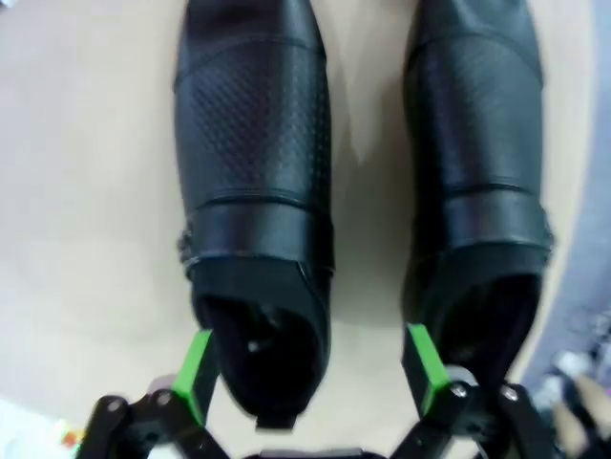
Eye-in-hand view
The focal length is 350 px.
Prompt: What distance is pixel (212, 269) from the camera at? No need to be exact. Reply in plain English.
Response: The depth of pixel (212, 269) is 14 centimetres.

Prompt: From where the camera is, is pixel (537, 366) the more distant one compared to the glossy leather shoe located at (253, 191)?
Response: yes

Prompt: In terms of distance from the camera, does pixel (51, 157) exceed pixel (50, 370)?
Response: no

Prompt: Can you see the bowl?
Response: no

